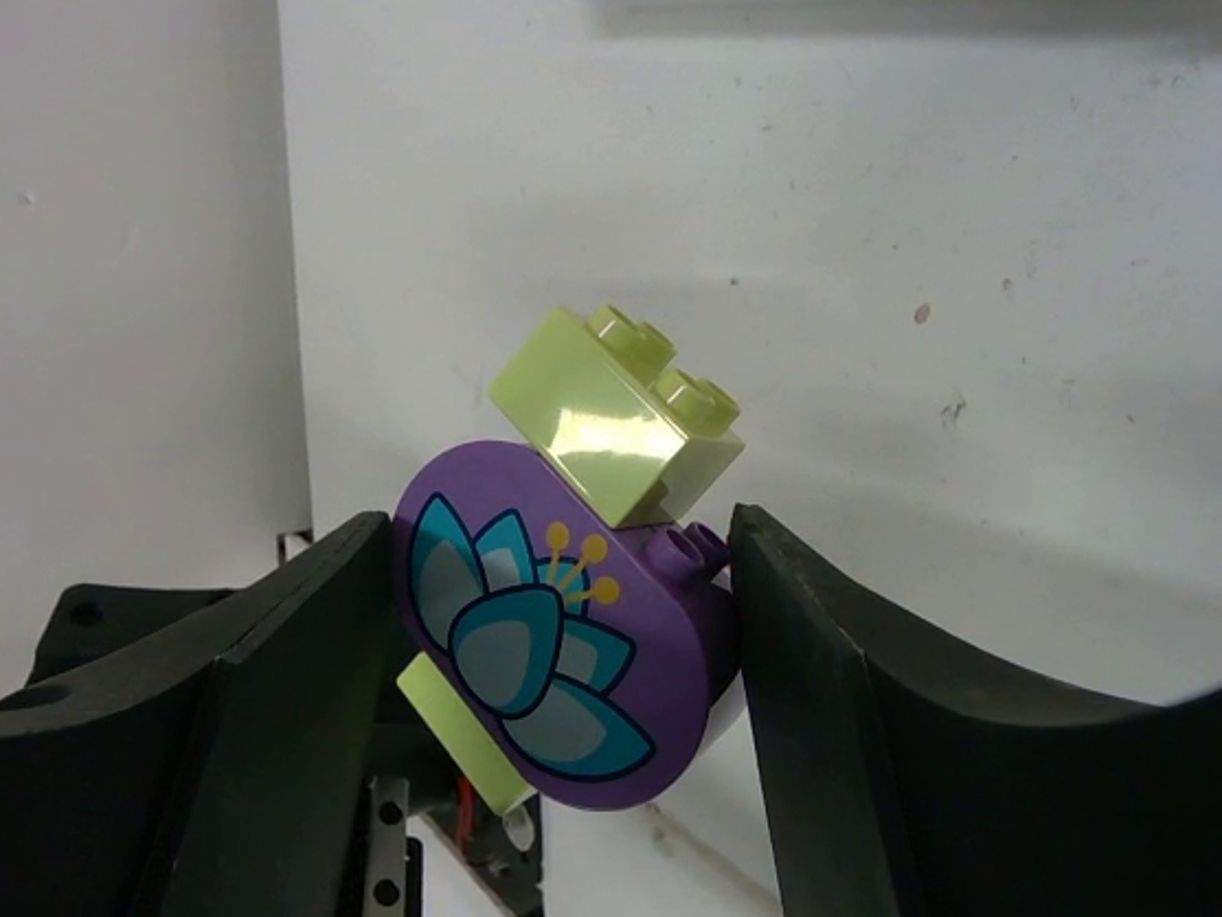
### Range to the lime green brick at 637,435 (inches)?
about 5.1 in

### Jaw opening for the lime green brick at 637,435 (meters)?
about 0.037 m

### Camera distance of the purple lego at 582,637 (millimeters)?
about 130 mm

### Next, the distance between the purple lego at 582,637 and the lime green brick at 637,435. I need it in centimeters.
about 3.1 cm

